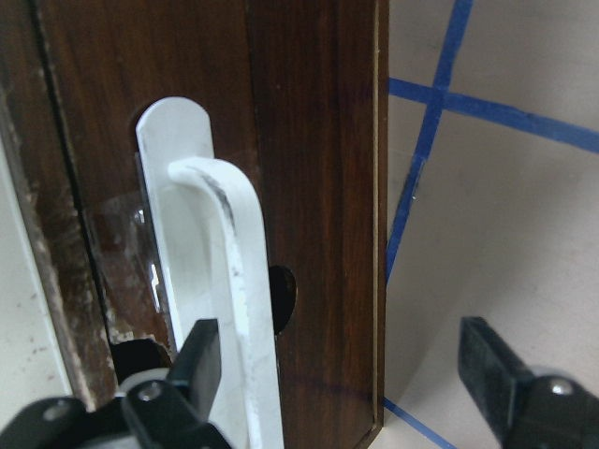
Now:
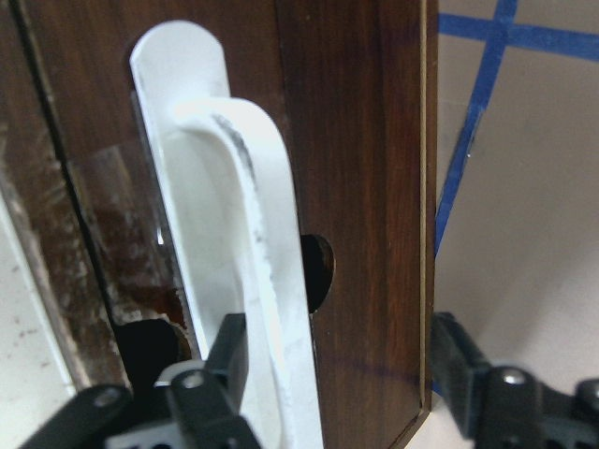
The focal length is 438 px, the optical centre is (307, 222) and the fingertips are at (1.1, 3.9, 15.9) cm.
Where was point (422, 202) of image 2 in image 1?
[375, 236]
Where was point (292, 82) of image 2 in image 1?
[264, 140]
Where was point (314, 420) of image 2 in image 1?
[277, 427]
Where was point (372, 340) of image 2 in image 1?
[329, 359]
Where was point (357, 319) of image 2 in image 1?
[316, 340]
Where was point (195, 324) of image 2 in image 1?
[177, 343]
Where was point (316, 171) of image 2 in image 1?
[283, 212]
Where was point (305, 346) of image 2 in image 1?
[271, 362]
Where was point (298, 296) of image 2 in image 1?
[266, 319]
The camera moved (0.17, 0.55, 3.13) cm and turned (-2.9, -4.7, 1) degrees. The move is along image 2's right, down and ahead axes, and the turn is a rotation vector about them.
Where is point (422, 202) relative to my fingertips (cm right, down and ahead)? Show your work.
Same point in image 1: (375, 236)
Lens distortion: small, but the point shifts too little to triangulate reliably
Depth by eye ≈ 25.2 cm
Right of the camera = (x - centre x) · depth / focal length = (422 - 307) · 25.2 / 438 = 6.6 cm
Down from the camera = (y - centre y) · depth / focal length = (202 - 222) · 25.2 / 438 = -1.2 cm
Offset = (right, down, depth) - fingertips = (6.6, -1.2, 25.2) - (1.1, 3.9, 15.9) = (5.5, -5.1, 9.3) cm
Between the fingers? no
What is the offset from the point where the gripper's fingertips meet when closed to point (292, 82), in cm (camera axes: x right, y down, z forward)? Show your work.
Same point in image 1: (264, 140)
Lens distortion: small
Corrected for the turn = (264, 140) rotated by (2.9, 4.7, -1) degrees = (298, 118)
Parallax in y = 118 - 82 = 36 px
Pixels from centre = 118 - 222 = -104 px
Depth = (focal length · move down - pixels from centre · move ahead) / parallax = (438 · 0.55 - (-104) · 3.13) / 36 = (240.9 - (-325.52)) / 36 = 566.42 / 36 = 15.7 cm
Right of the camera = (x - centre x) · depth / focal length = (292 - 307) · 15.7 / 438 = -0.5 cm
Down from the camera = (y - centre y) · depth / focal length = (82 - 222) · 15.7 / 438 = -5.0 cm
Offset = (right, down, depth) - fingertips = (-0.5, -5.0, 15.7) - (1.1, 3.9, 15.9) = (-1.6, -8.9, -0.2) cm
Between the fingers? no
